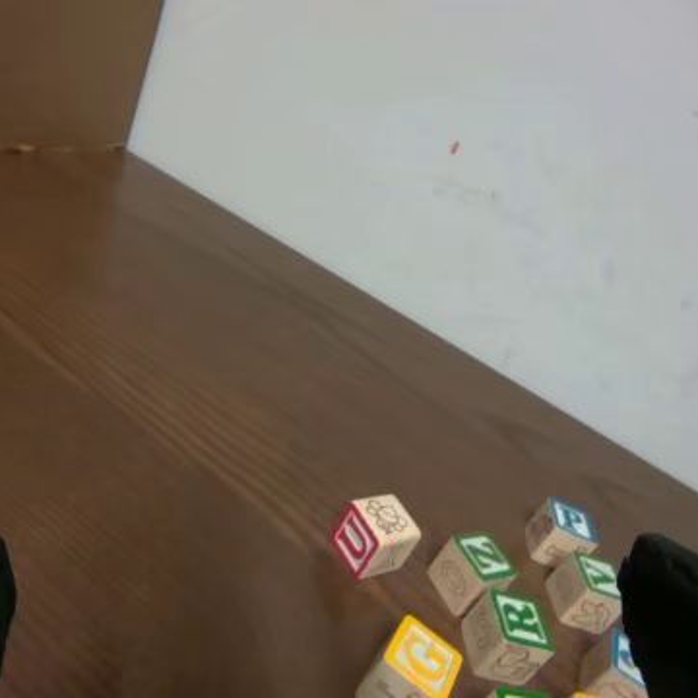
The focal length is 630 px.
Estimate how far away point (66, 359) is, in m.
0.387
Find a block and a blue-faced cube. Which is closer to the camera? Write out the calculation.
Block: pixel (375, 536), depth ≈ 32.2 cm
Blue-faced cube: pixel (561, 532), depth ≈ 38.9 cm
Compare the depths: 32.2 < 38.9
Closer: block
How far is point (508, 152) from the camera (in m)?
0.566
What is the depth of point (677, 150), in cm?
51.0
